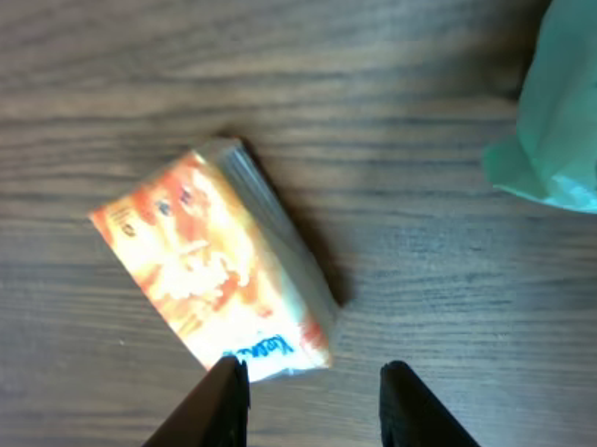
Along the camera's viewing axis, pixel column 206, row 296 is 5.8 in out.
The range from the camera to pixel column 181, row 46 is 5.5 in.
Comparing how far pixel column 465, row 172 and pixel column 502, row 440 are from the camera, the farther is pixel column 502, row 440.
Comparing how far pixel column 11, row 116 and pixel column 219, row 446 are from the camera, the farther is pixel column 11, row 116.
